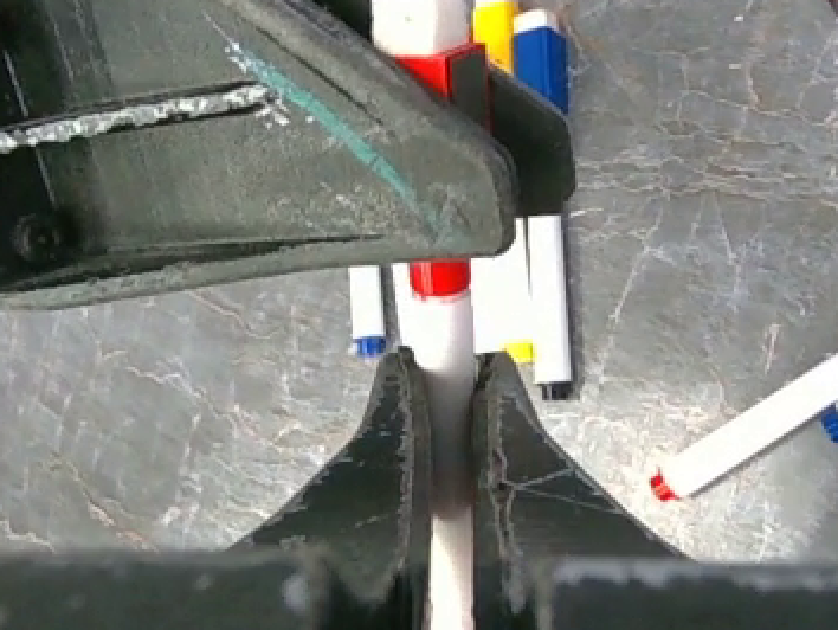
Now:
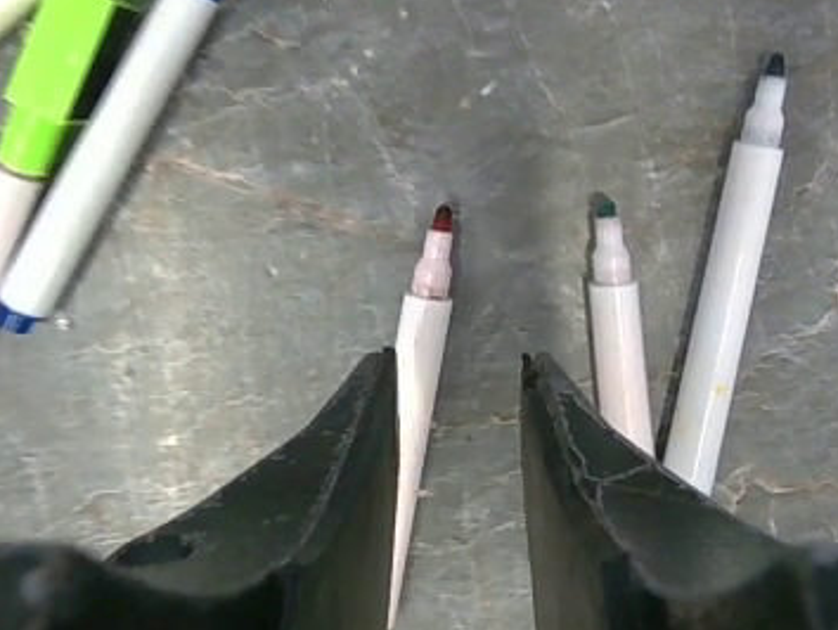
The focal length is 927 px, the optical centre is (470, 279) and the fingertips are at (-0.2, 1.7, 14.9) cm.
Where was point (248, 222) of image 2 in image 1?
out of view
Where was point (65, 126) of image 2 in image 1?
out of view
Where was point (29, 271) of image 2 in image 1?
out of view
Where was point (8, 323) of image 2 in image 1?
[831, 427]
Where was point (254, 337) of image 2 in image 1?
out of view
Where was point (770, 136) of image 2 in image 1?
out of view
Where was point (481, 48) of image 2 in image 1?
out of view
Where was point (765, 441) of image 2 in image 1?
out of view
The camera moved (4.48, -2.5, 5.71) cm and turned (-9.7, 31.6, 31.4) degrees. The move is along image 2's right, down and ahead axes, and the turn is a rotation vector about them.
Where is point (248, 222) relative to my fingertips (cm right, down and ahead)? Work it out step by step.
Match in image 1: out of view, so can't triangulate
Depth ≈ 17.3 cm
Right of the camera = (x - centre x) · depth / focal length = (248 - 470) · 17.3 / 927 = -4.1 cm
Down from the camera = (y - centre y) · depth / focal length = (222 - 279) · 17.3 / 927 = -1.1 cm
From the fingertips = (right, down, depth) - fingertips = (-4.1, -1.1, 17.3) - (-0.2, 1.7, 14.9) = (-3.9, -2.8, 2.4) cm
Would closing now pinch that exact spot? no
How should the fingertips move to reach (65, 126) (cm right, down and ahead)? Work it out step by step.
Match in image 1: out of view, so can't triangulate
Depth ≈ 16.2 cm
Right of the camera = (x - centre x) · depth / focal length = (65 - 470) · 16.2 / 927 = -7.1 cm
Down from the camera = (y - centre y) · depth / focal length = (126 - 279) · 16.2 / 927 = -2.7 cm
From the fingertips = (right, down, depth) - fingertips = (-7.1, -2.7, 16.2) - (-0.2, 1.7, 14.9) = (-6.9, -4.4, 1.3) cm
Would closing now pinch that exact spot? no
